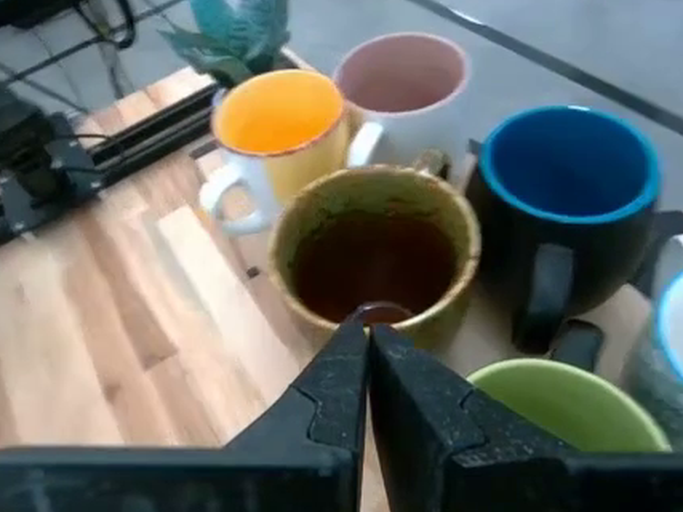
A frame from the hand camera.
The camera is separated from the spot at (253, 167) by 32 cm.
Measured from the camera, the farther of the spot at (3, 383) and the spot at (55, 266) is the spot at (55, 266).
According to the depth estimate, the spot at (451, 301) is 22 cm from the camera.
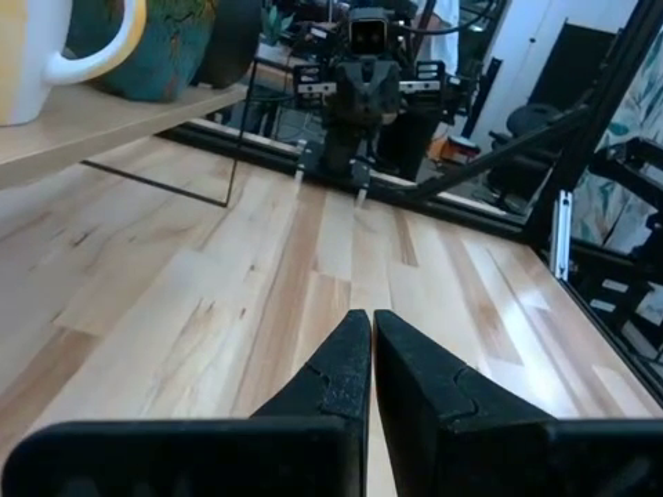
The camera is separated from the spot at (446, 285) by 56 cm.
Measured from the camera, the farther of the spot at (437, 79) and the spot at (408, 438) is the spot at (437, 79).
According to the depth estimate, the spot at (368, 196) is 78 cm from the camera.
